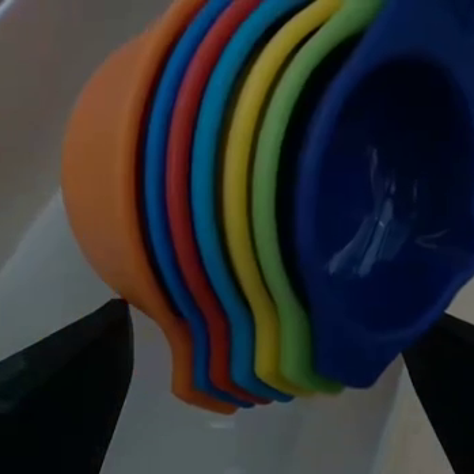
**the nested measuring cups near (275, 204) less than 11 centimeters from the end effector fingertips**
Yes

